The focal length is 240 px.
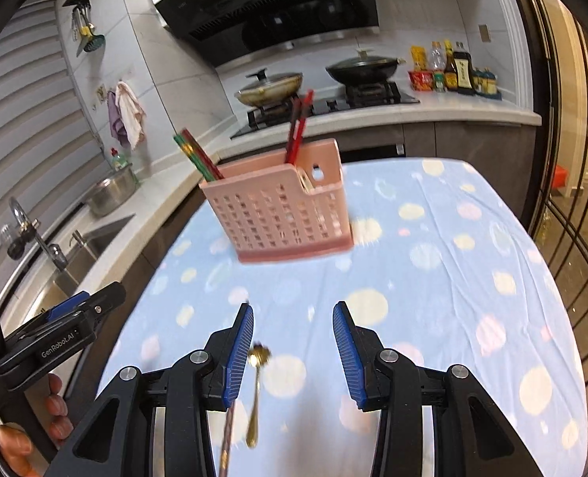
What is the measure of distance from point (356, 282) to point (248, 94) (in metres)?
0.915

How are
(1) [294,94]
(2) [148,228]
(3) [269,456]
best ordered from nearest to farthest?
(3) [269,456], (2) [148,228], (1) [294,94]

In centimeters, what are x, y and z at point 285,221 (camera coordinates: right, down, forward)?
(-1.1, -2.2, 32.2)

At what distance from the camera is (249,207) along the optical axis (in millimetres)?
313

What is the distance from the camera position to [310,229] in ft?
1.077

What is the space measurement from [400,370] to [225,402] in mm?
57

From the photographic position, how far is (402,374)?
65mm

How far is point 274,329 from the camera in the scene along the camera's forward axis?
0.278 meters

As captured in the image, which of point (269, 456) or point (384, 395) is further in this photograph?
point (269, 456)

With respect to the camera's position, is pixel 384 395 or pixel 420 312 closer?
pixel 384 395

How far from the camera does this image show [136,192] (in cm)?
81.4

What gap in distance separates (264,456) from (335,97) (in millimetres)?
1326

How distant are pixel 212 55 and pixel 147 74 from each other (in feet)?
1.534

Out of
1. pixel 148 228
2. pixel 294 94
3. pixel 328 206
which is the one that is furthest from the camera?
pixel 294 94

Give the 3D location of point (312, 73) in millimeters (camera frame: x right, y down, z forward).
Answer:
(100, -884, 1088)

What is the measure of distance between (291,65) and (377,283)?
1263 mm

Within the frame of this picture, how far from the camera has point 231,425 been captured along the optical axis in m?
0.193

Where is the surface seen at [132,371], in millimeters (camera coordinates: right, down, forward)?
(-56, 45, 61)

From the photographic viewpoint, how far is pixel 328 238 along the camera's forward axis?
1.106 feet

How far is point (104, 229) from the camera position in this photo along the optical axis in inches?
25.65

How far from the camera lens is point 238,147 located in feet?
2.734

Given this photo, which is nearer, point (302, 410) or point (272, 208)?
point (302, 410)

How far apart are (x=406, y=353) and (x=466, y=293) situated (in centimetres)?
10.7
